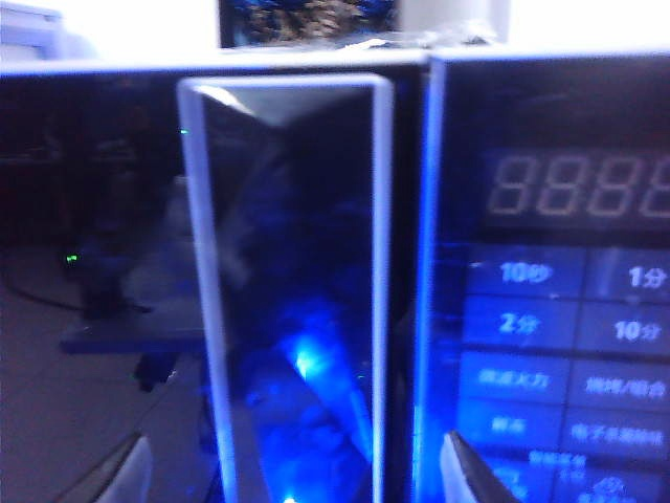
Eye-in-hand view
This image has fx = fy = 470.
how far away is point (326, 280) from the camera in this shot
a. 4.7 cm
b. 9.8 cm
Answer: b. 9.8 cm
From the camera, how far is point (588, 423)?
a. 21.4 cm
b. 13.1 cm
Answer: b. 13.1 cm
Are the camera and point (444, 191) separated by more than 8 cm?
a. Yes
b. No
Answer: a. Yes
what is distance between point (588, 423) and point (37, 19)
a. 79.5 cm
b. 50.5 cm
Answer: a. 79.5 cm
